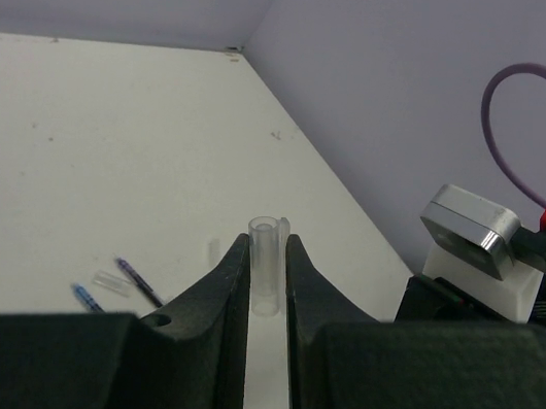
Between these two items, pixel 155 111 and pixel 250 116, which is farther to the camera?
pixel 250 116

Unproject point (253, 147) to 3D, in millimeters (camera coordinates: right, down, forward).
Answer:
(-36, -110, 779)

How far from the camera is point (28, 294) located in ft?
1.356

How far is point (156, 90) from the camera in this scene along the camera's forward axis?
2.353ft

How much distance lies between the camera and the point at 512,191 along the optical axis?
71.5 cm

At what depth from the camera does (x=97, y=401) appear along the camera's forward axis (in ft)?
0.112

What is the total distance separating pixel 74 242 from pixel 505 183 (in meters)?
0.708

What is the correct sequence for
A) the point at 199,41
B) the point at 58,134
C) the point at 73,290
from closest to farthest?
the point at 73,290, the point at 58,134, the point at 199,41

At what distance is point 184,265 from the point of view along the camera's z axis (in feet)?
1.756

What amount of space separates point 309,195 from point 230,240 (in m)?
0.238

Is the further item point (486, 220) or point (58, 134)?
point (58, 134)

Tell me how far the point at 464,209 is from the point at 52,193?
469mm

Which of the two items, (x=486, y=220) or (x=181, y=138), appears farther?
(x=181, y=138)

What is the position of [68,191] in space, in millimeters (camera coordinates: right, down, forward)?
(-254, -17, 505)

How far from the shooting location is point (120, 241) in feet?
1.654

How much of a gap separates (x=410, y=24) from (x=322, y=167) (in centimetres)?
33.5

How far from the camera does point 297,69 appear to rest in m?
0.946

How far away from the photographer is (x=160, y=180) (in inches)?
23.52

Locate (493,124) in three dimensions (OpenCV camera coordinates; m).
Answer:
(0.403, -0.147, 0.710)

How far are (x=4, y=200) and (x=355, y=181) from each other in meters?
0.670

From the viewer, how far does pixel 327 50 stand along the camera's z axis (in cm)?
88.8

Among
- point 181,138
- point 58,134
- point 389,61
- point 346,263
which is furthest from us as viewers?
point 389,61

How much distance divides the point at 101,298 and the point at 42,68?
0.373m
